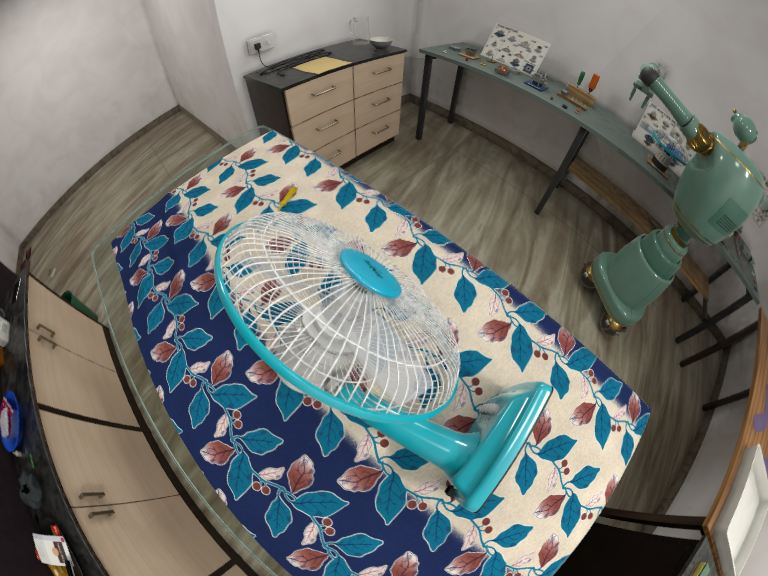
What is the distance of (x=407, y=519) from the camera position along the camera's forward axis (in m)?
0.44

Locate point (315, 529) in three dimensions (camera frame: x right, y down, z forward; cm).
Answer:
(-13.2, 46.7, 42.4)

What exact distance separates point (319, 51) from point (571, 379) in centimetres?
212.5

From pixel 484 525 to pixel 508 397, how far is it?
29.7 centimetres

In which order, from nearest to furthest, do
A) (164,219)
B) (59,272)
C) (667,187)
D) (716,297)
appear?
(164,219) → (667,187) → (716,297) → (59,272)

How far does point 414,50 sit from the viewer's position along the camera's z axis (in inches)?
81.01

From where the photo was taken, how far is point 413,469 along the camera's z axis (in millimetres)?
493

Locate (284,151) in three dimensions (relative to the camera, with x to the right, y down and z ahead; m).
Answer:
(-0.352, -0.484, 0.926)

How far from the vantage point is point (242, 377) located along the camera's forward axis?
56.5 cm

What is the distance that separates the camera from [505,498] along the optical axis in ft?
1.50

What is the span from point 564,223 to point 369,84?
64.75 inches

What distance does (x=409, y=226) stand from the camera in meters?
0.77

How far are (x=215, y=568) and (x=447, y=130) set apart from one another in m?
3.27

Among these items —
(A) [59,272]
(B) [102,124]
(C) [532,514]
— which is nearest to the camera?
(C) [532,514]

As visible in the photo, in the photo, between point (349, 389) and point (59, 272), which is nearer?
point (349, 389)

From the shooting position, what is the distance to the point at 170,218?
2.494ft

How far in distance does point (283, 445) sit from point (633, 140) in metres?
2.19

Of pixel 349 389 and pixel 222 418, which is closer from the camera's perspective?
pixel 349 389

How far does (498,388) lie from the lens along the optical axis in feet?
1.88

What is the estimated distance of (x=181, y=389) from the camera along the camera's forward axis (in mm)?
537

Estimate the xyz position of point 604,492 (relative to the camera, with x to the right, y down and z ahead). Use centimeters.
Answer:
(52.3, 48.5, 43.7)

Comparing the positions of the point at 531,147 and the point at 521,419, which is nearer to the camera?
the point at 521,419

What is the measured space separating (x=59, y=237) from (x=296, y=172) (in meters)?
3.29
